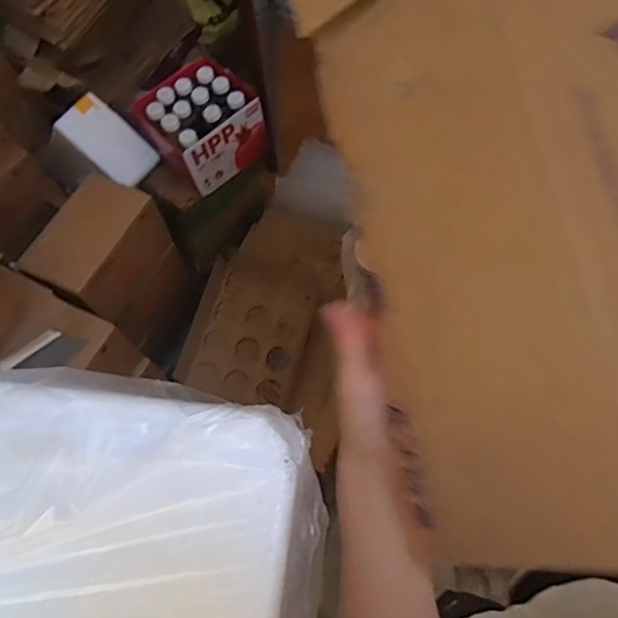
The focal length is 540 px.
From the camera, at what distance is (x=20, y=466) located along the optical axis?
0.821ft

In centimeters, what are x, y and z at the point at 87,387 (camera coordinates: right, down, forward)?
(-11.4, 4.0, 27.7)

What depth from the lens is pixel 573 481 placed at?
11.33 inches

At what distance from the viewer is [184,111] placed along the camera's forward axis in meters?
1.248

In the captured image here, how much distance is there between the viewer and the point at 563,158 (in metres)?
0.284

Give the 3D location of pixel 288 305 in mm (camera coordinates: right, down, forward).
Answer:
(-53, -8, 1429)

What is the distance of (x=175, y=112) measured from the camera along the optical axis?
1.247 meters

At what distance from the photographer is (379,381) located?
369 millimetres

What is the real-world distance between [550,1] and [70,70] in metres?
1.275

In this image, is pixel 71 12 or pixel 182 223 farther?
pixel 182 223

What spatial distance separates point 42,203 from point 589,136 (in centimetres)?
131.9

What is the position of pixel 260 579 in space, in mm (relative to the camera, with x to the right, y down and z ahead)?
(-22, 121, 243)

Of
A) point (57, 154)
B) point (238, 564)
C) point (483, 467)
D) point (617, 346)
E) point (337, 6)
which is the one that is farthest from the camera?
point (57, 154)

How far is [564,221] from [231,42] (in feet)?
5.874

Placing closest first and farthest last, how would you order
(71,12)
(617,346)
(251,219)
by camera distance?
(617,346) < (71,12) < (251,219)

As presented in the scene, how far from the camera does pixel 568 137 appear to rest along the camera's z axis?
28.2 cm

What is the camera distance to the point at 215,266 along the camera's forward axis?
1477 millimetres

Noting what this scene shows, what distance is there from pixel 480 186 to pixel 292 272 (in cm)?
115.1

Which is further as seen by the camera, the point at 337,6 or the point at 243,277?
the point at 243,277

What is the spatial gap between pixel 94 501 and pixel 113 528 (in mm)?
15

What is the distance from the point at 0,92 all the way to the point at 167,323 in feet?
2.242

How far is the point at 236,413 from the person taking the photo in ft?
0.882

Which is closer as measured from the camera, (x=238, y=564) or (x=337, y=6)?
(x=238, y=564)
